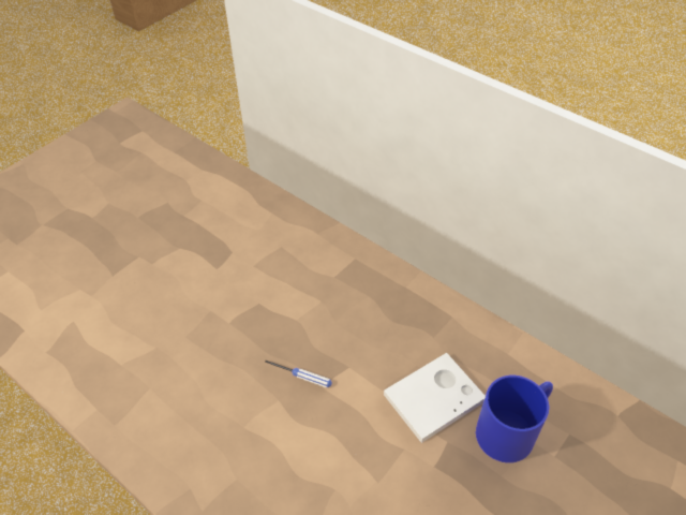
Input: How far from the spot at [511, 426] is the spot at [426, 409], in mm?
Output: 123
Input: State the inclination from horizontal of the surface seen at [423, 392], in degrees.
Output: 0
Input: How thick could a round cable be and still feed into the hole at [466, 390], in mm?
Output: 17
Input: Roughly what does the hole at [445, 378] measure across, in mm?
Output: 32
